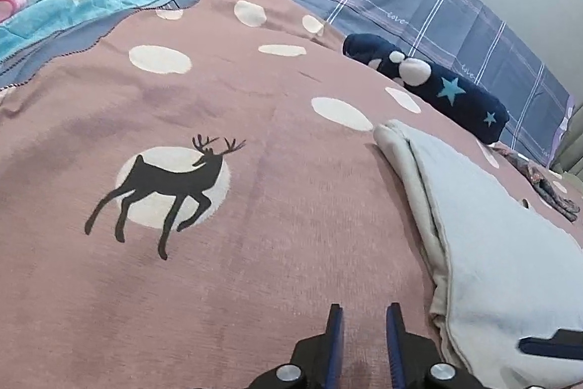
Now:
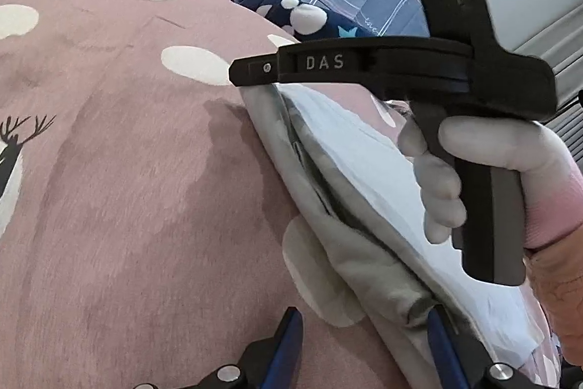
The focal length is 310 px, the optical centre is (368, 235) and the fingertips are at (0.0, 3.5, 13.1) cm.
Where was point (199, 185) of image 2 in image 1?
[362, 199]
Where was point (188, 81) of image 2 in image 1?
[338, 126]
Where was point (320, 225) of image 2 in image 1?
[428, 241]
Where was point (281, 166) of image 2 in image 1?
[411, 193]
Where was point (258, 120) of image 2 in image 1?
[393, 158]
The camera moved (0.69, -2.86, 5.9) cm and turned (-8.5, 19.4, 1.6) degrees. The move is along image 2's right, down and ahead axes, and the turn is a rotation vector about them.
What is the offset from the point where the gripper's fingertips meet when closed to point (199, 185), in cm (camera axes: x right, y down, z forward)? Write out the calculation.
Match in image 1: (362, 199)
Lens distortion: too large to triangulate
Estimated depth ~ 12.9 cm
Right of the camera ~ -7.9 cm
Down from the camera ~ -2.3 cm
Offset = (right, down, depth) - fingertips = (-7.9, -2.3, 12.9) - (0.0, 3.5, 13.1) = (-7.9, -5.8, -0.2) cm
Would closing now pinch that exact spot? no
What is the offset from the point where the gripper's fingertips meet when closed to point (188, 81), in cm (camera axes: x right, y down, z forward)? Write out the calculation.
Match in image 1: (338, 126)
Lens distortion: too large to triangulate
Estimated depth ~ 16.2 cm
Right of the camera ~ -11.9 cm
Down from the camera ~ -10.2 cm
Offset = (right, down, depth) - fingertips = (-11.9, -10.2, 16.2) - (0.0, 3.5, 13.1) = (-11.9, -13.7, 3.1) cm
Would closing now pinch that exact spot? no
